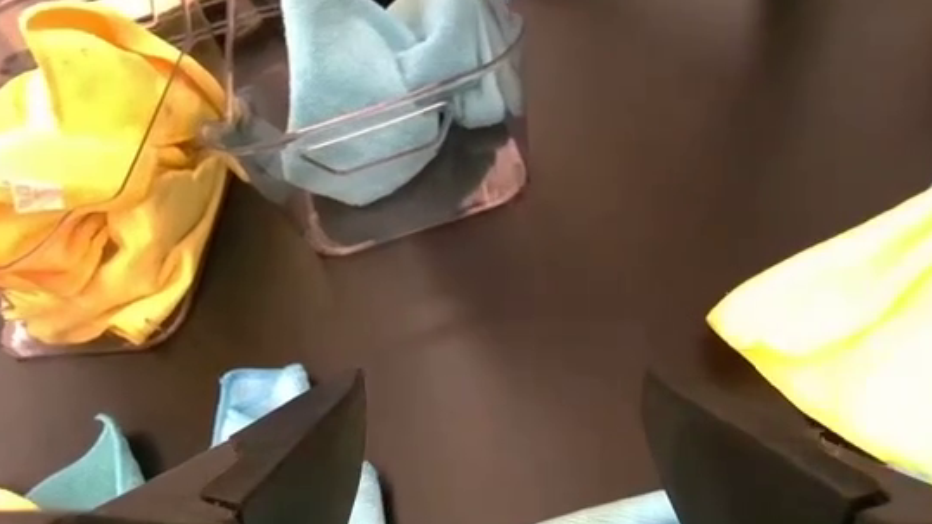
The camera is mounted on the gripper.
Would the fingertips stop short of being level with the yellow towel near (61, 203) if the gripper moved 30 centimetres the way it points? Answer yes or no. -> no
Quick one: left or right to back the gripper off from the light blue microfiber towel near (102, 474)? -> right
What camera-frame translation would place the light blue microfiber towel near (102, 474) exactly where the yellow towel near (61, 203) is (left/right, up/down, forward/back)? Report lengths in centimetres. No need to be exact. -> left: 1, up: 14, back: 2
